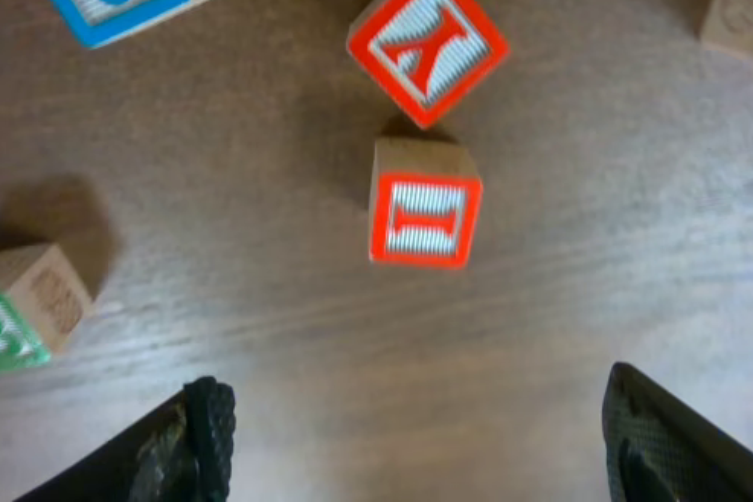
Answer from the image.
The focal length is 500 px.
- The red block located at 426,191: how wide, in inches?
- Approx. 1.2 inches
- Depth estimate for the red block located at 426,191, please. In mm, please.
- Approx. 142 millimetres
